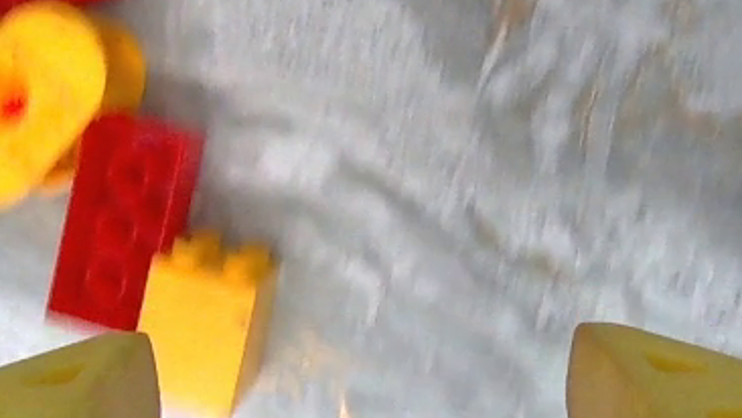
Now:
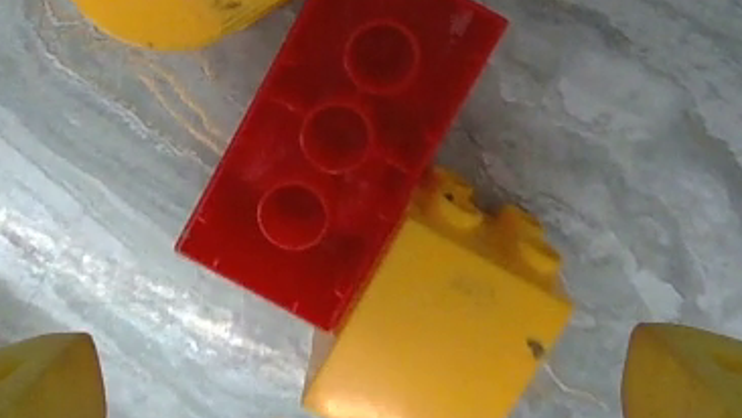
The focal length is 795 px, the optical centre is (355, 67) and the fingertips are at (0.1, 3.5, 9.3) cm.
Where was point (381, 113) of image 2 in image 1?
[138, 212]
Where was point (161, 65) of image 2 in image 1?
[35, 215]
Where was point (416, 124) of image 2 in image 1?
[158, 214]
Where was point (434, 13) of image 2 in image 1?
[151, 145]
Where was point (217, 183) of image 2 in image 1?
[58, 274]
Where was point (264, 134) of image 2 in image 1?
[77, 240]
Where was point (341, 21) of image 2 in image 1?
[102, 164]
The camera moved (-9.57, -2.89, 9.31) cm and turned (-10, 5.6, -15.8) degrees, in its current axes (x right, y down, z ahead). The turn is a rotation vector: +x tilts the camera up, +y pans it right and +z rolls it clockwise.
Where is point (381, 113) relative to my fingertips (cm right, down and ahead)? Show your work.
Match in image 1: (138, 212)
Lens distortion: small
With the camera's turn undone = (138, 212) rotated by (10, -5.6, 15.8) degrees = (42, -1)
Parallax in x = 42 - 381 = -339 px
Pixels from centre = 42 - 355 = -313 px
Depth = (focal length * move right - pixels from centre * move ahead) / parallax = (795 * (-9.57) - (-313) * 9.31) / (-339) = (-7608.15 - (-2914.03)) / (-339) = -4694.12 / (-339) = 13.8 cm
Right of the camera = (x - centre x) * depth / focal length = (381 - 355) * 13.8 / 795 = 0.5 cm
Down from the camera = (y - centre y) * depth / focal length = (113 - 67) * 13.8 / 795 = 0.8 cm
Offset = (right, down, depth) - fingertips = (0.5, 0.8, 13.8) - (0.1, 3.5, 9.3) = (0.4, -2.7, 4.5) cm
Between the fingers? no
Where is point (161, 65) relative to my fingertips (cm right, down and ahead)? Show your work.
Match in image 1: (35, 215)
Lens distortion: small
With the camera's turn undone = (35, 215) rotated by (10, -5.6, 15.8) degrees = (-66, -27)
Parallax in x = -66 - 161 = -227 px
Pixels from centre = -66 - 355 = -421 px
Depth = (focal length * move right - pixels from centre * move ahead) / parallax = (795 * (-9.57) - (-421) * 9.31) / (-227) = (-7608.15 - (-3919.51)) / (-227) = -3688.64 / (-227) = 16.2 cm
Right of the camera = (x - centre x) * depth / focal length = (161 - 355) * 16.2 / 795 = -4.0 cm
Down from the camera = (y - centre y) * depth / focal length = (65 - 67) * 16.2 / 795 = 0.0 cm
Offset = (right, down, depth) - fingertips = (-4.0, 0.0, 16.2) - (0.1, 3.5, 9.3) = (-4.1, -3.5, 6.9) cm
Between the fingers? no
